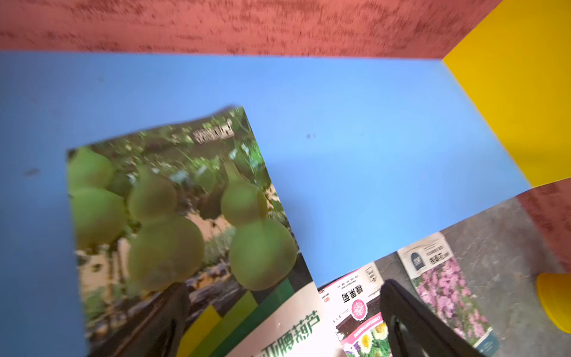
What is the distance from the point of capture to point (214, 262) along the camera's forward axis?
0.119 m

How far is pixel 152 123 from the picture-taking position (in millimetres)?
141

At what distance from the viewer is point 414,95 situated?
9.75 inches

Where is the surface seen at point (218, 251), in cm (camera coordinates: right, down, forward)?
(-3.9, 4.2, 12.1)

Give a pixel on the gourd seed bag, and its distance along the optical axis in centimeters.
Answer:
[186, 216], 12.3 centimeters

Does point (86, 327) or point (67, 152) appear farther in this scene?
point (67, 152)

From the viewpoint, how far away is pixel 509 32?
0.788 ft

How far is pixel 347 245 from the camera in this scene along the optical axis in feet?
0.486

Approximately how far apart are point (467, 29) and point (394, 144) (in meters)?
0.485

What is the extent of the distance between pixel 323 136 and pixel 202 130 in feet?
0.331

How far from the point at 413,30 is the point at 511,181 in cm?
33.7

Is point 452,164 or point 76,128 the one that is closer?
point 76,128

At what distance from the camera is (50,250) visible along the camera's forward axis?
10.1cm

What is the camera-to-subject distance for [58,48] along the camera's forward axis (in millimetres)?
258

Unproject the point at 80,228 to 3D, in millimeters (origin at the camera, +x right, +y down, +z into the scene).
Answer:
(-108, 25, 106)

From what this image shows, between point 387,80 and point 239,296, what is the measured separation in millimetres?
265

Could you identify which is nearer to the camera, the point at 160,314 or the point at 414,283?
the point at 160,314

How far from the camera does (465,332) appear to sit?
295 mm
